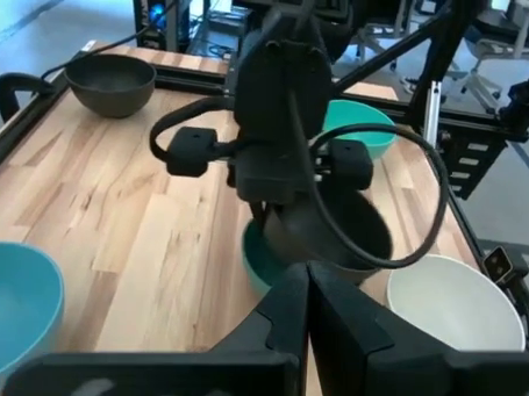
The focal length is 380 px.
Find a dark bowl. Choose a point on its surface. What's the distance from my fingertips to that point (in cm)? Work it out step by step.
Where the fingertips would meet: pixel (304, 278), depth ≈ 11.0 cm
Dark bowl: pixel (109, 79), depth ≈ 71.0 cm
Ahead = object depth − fingertip depth = 71.0 − 11.0 = 60.0 cm
Right of the fingertips ≈ -31.3 cm
Down from the fingertips ≈ -27.2 cm
Distance = √(ahead² + right² + down²) = √(60.0² + (-31.3)² + (-27.2)²) = 72.9 cm
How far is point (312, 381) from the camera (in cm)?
39.3
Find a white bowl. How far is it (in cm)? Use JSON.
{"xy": [445, 297], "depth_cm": 46.6}
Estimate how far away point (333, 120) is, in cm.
71.1
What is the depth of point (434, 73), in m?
0.76
